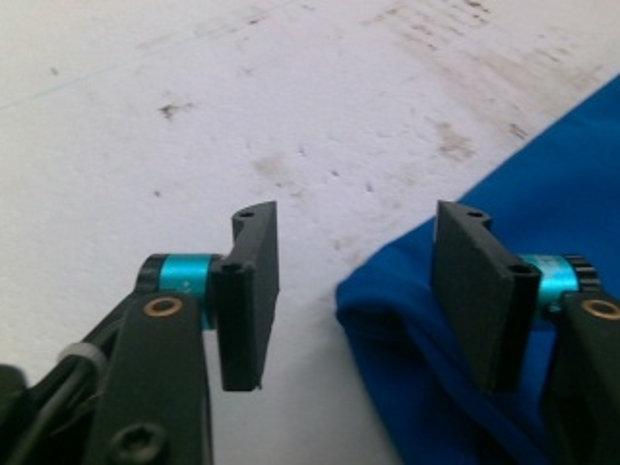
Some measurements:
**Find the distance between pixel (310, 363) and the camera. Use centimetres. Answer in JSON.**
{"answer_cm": 11.7}

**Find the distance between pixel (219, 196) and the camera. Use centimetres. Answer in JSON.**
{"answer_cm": 14.9}

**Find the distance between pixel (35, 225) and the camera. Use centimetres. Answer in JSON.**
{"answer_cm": 13.9}

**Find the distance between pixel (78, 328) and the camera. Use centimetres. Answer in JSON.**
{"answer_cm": 12.0}

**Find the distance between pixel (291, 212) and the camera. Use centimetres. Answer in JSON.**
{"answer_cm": 14.6}

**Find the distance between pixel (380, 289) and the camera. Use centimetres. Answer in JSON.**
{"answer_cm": 10.5}

